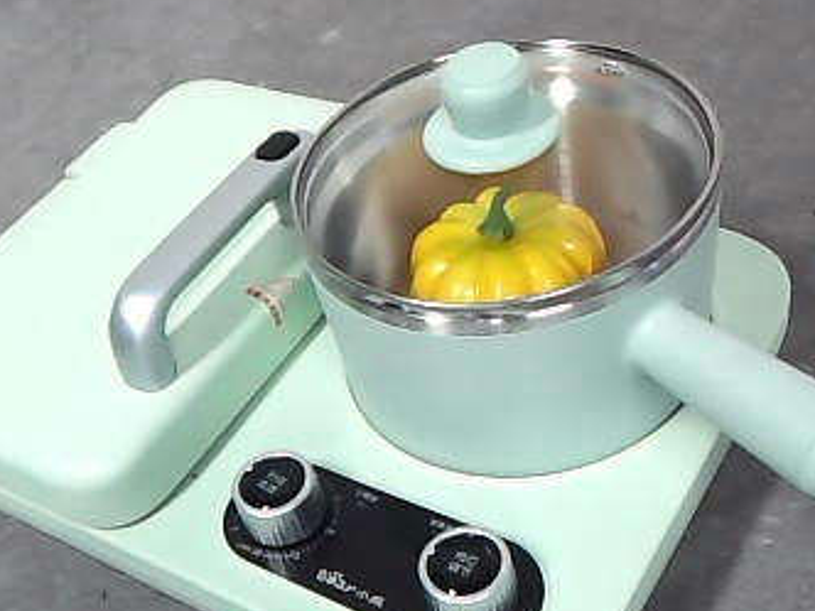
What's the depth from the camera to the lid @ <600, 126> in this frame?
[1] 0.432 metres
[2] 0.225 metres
1
